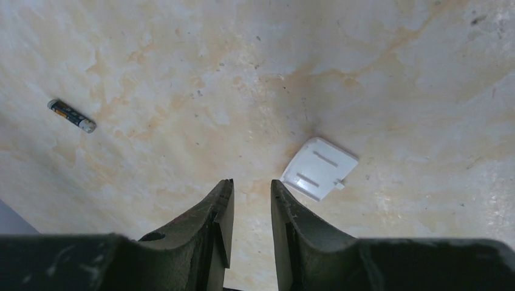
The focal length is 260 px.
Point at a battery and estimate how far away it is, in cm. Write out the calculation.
Pixel: (59, 107)
Endpoints: (50, 101), (93, 129)
Size in the image = √((93 - 50)² + (129 - 101)²) = 51 px
Actual size ≈ 4.5 cm
Distance = focal length × actual size / size in the image = 260 × 4.5 / 51 = 22.9 cm
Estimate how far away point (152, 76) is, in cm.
18.0
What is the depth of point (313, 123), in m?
0.158
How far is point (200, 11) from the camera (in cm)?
14.2
